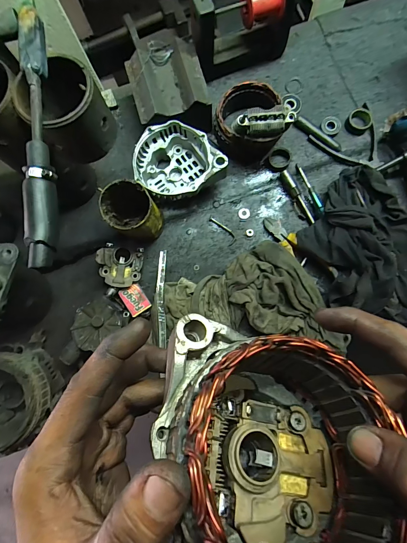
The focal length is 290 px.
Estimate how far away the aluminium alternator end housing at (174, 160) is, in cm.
48.3
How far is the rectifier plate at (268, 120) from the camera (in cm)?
42.4
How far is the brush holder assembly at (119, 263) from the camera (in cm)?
48.7
